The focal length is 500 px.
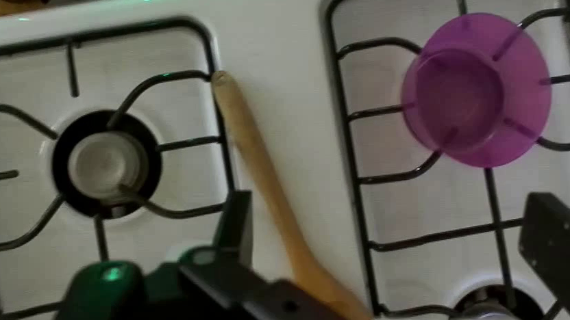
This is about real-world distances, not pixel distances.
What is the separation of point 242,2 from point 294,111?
109 millimetres

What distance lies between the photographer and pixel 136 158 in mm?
458

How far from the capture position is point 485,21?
0.40 meters

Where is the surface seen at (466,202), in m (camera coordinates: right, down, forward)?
(0.165, 0.039, 0.456)

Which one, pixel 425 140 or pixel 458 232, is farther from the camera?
pixel 458 232

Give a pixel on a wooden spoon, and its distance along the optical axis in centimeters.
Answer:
[273,191], 43.7 centimeters

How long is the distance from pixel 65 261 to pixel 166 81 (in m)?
0.19

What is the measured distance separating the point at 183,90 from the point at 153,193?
0.327 ft

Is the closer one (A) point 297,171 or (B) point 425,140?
(B) point 425,140

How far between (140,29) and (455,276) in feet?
1.20

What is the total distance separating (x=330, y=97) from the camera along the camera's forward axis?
0.45 meters

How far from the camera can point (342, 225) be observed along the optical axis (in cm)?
45.0

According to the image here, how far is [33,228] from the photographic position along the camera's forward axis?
0.45 m

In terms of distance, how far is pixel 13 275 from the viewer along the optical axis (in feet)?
1.50

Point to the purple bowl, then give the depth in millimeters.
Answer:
(458, 104), 443 millimeters

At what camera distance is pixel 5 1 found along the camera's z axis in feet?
1.99

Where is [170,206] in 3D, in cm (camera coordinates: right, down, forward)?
(-10.6, 4.3, 46.7)

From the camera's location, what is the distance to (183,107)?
1.530ft
